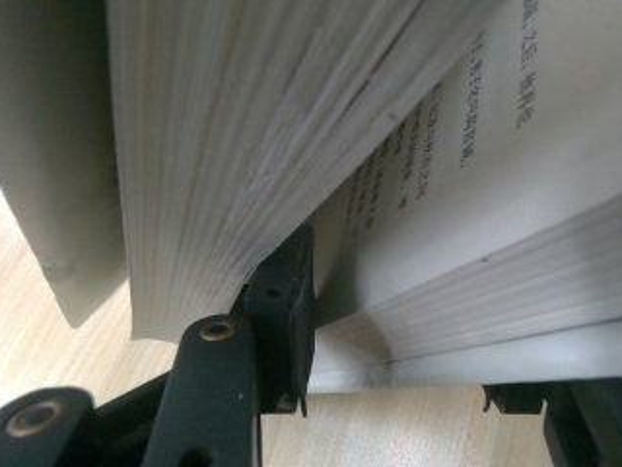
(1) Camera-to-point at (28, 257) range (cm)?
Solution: 32.9 cm
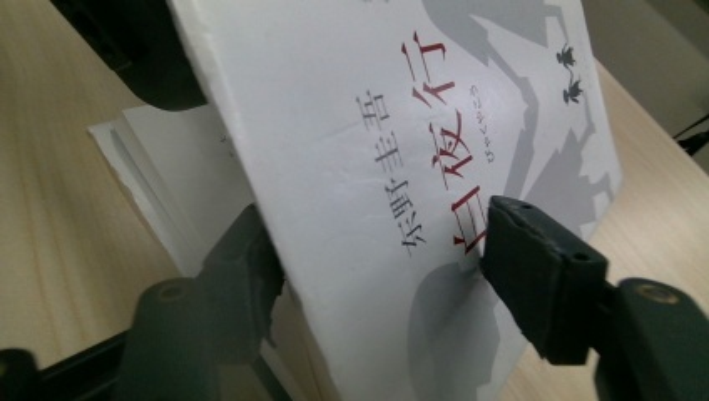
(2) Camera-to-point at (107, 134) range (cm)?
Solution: 13.6 cm
